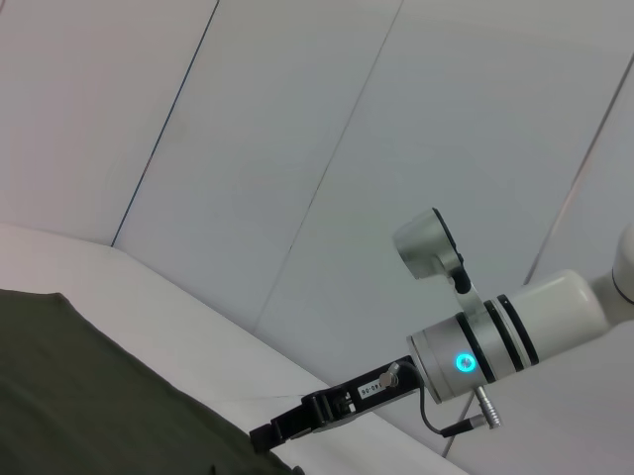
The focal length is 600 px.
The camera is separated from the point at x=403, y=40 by 100.2 centimeters.
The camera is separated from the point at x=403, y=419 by 89.2 centimeters.
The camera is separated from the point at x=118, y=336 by 73.2 centimeters.
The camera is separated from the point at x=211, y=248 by 111.1 centimeters.
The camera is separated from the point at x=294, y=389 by 84.7 centimeters.
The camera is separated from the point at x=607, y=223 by 81.0 centimeters.
